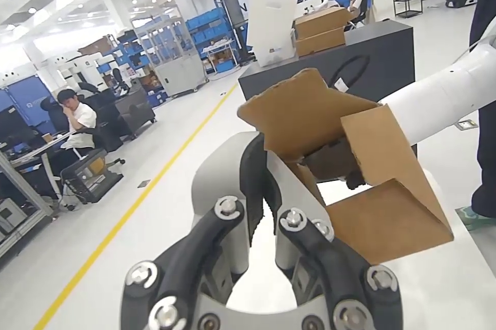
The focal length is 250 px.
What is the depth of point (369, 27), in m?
1.15
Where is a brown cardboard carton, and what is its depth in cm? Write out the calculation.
Pixel: (333, 38)
Opposite edges: (296, 49), (344, 35)
Size in the image = sqrt((344 - 296)^2 + (49 - 35)^2) = 50 px
Real size ≈ 20.8 cm
Distance from the camera = focal length * real size / size in the image = 250 * 20.8 / 50 = 104.0 cm
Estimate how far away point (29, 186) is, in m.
2.38
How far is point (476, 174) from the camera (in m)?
1.34
